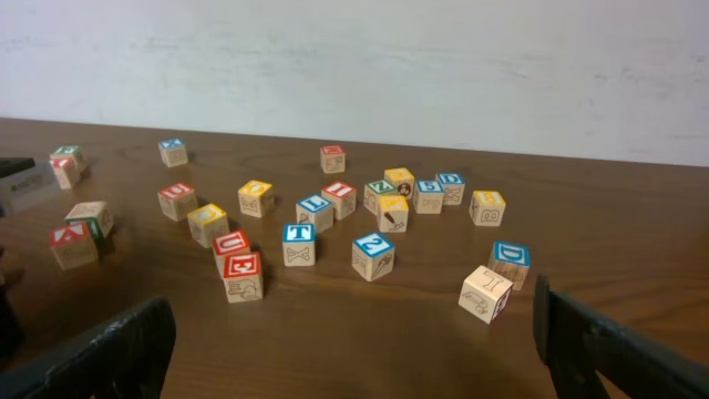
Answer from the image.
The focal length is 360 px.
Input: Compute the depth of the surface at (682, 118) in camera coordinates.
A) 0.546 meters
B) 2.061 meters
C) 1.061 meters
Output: A)
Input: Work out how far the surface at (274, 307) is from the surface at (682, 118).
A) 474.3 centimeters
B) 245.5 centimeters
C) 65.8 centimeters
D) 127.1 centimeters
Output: C)
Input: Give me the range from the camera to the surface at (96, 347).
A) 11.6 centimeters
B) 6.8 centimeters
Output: B)
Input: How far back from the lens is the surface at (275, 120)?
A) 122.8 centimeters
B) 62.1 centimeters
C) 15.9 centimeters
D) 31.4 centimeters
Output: B)
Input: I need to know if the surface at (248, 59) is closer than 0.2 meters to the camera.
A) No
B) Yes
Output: A)
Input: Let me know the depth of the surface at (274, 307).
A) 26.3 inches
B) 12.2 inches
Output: B)
